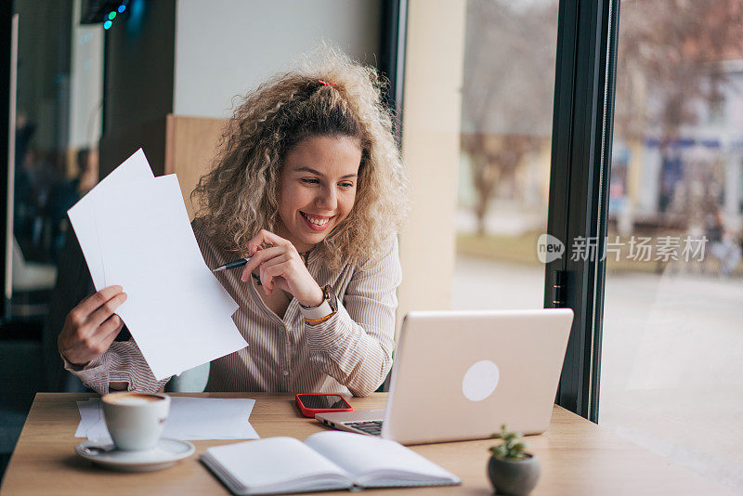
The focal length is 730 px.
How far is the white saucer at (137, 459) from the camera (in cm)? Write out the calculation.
Edge pixels: (76, 453), (195, 449)
Real size ~ 15.5 cm
Size in the image = sqrt((195 - 76)**2 + (453 - 449)**2) = 119 px
Depth = focal length * real size / size in the image = 730 * 15.5 / 119 = 95.1 cm
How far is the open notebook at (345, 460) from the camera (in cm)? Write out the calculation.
Edge pixels: (201, 455), (459, 483)
Real size ~ 33.3 cm
Size in the image = sqrt((459 - 201)**2 + (483 - 455)**2) = 260 px
Depth = focal length * real size / size in the image = 730 * 33.3 / 260 = 93.5 cm
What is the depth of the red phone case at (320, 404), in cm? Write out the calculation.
Edge pixels: (296, 405), (351, 405)
Real size ~ 9.5 cm
Size in the image = 351 - 296 = 55 px
Depth = focal length * real size / size in the image = 730 * 9.5 / 55 = 126.1 cm
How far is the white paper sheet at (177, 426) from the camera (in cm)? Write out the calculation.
Edge pixels: (79, 418), (249, 418)
Real size ~ 27.7 cm
Size in the image = 249 - 79 = 170 px
Depth = focal length * real size / size in the image = 730 * 27.7 / 170 = 118.9 cm
